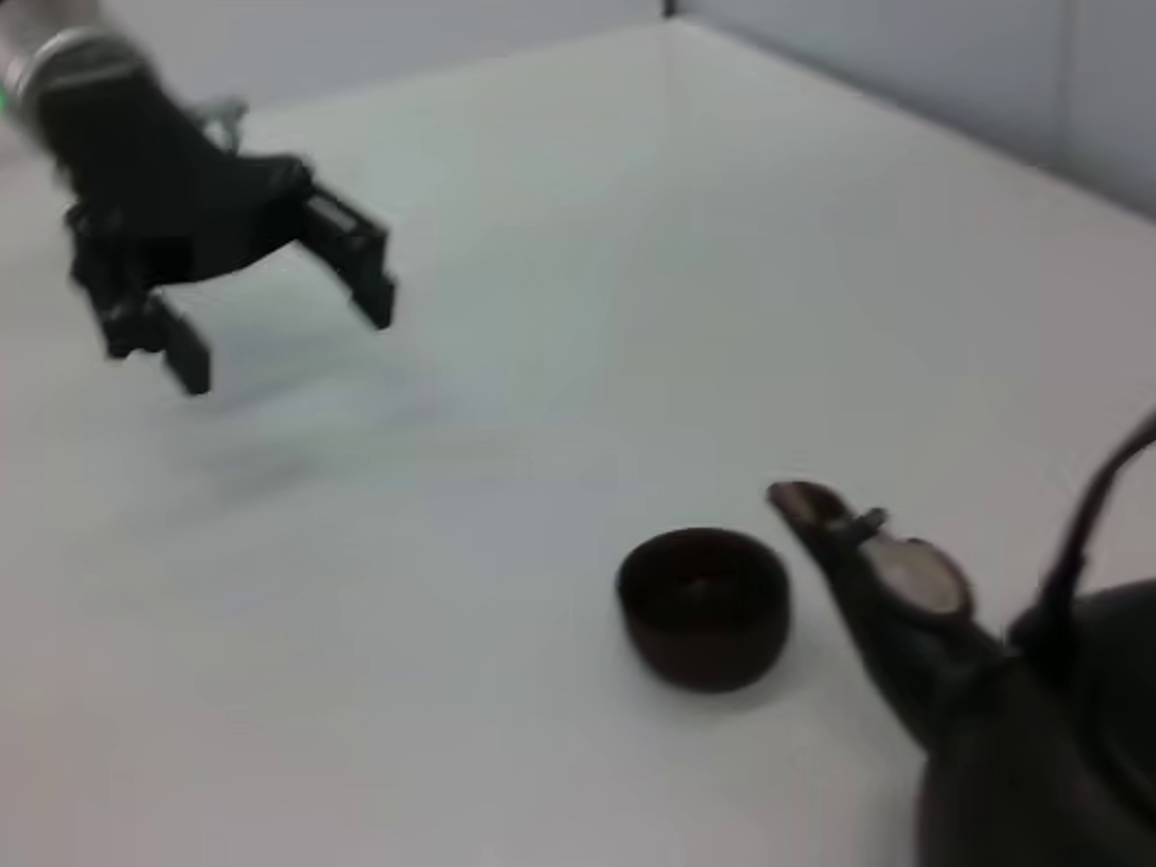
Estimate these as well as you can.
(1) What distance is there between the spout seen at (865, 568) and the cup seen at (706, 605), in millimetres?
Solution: Roughly 131 mm
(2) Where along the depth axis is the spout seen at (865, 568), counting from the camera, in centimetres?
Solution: Roughly 28.6 cm
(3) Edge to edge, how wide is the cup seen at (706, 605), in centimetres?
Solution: Roughly 5.0 cm
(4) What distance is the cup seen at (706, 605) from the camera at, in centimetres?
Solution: Roughly 41.3 cm
